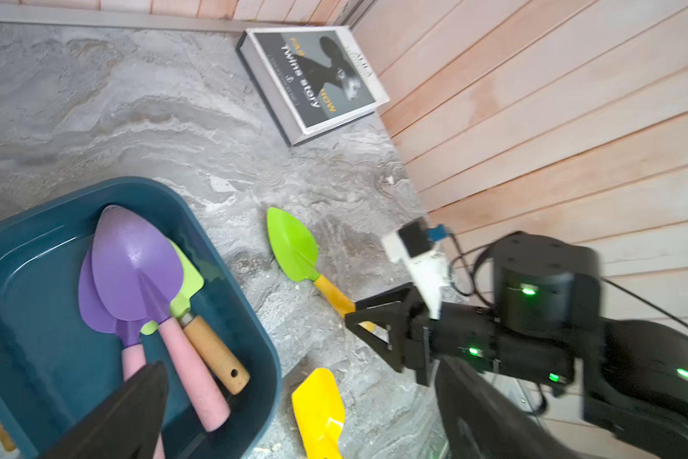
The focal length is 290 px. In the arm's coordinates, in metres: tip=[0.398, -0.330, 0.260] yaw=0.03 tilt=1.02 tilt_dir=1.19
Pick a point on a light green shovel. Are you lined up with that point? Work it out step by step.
Light green shovel: pixel (188, 287)
Where the gripper would land if lowered vertically: (165, 357)
Offset right in the picture ≈ 0.009 m
Offset up in the picture ≈ 0.062 m
Picture right, in the arm's axes = (cos(yaw), sin(yaw)) = (cos(0.03), sin(0.03)) = (1.000, 0.030)
Picture up, in the arm's axes = (-sin(yaw), cos(yaw)) = (-0.030, 1.000)
Move = offset right × picture right + offset up × picture up = 0.009 × (1.000, 0.030) + 0.062 × (-0.030, 1.000) = (0.007, 0.062) m
Target = tip + move = (0.398, -0.330) + (0.007, 0.062) = (0.405, -0.268) m
Distance to move = √(0.007² + 0.062²) = 0.062 m
Lined up (within 0.02 m)? 0.062 ≥ 0.02, so no
